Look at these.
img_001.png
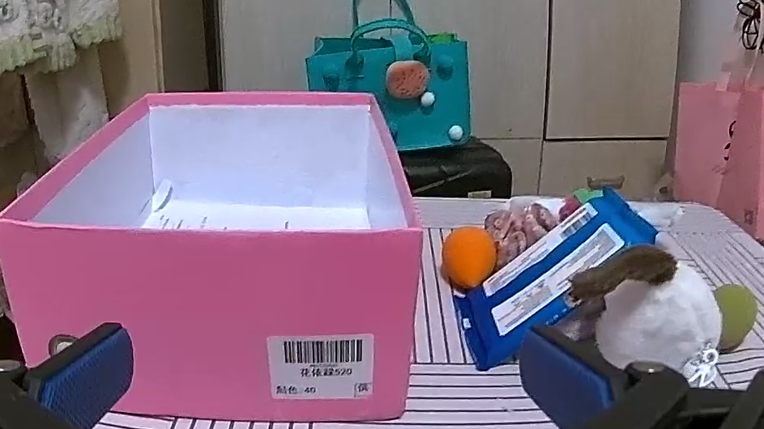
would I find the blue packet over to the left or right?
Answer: Right
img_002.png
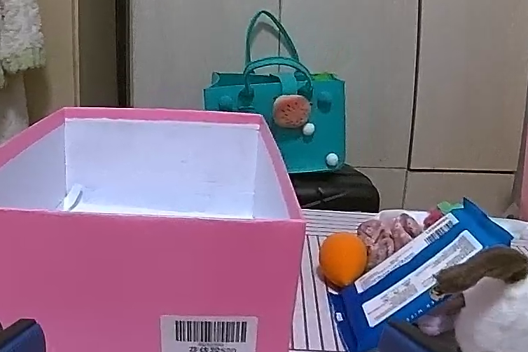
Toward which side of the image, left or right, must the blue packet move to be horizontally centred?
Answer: Left
